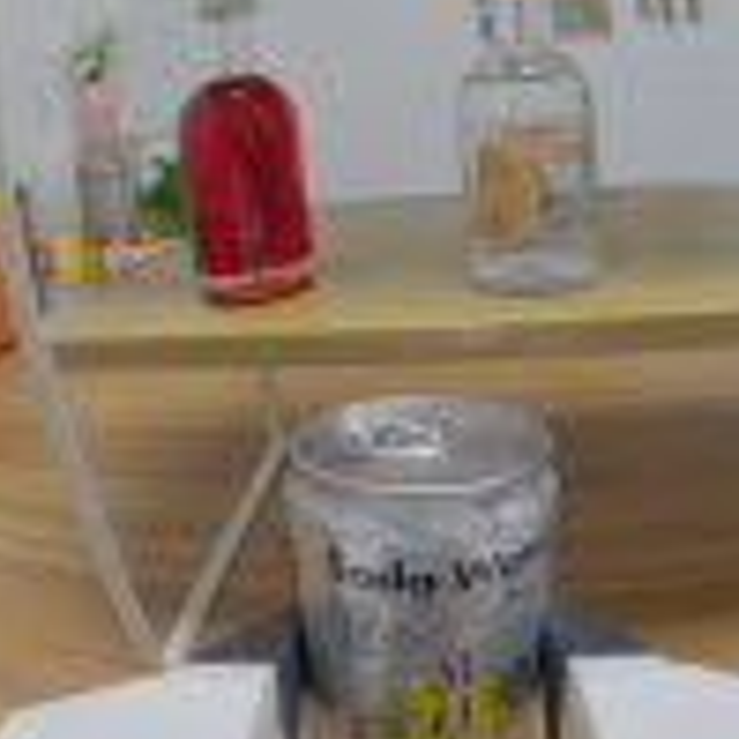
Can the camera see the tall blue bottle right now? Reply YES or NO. NO
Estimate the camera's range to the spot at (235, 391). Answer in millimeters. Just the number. 516
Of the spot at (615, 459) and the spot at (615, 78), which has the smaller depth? spot at (615, 459)
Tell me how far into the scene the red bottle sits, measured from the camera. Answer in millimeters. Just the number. 177
